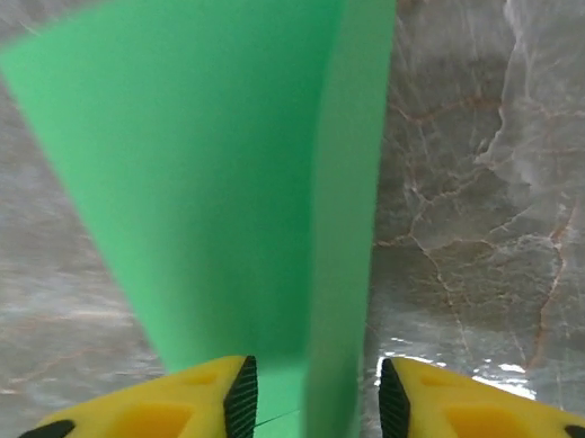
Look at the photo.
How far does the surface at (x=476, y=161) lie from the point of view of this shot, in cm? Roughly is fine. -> 10 centimeters
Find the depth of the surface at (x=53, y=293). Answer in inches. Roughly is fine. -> 6 inches
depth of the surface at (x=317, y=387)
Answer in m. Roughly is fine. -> 0.11 meters
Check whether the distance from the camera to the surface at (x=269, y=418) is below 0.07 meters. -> no
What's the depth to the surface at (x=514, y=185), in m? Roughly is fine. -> 0.09 meters
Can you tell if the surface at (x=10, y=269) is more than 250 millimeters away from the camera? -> no
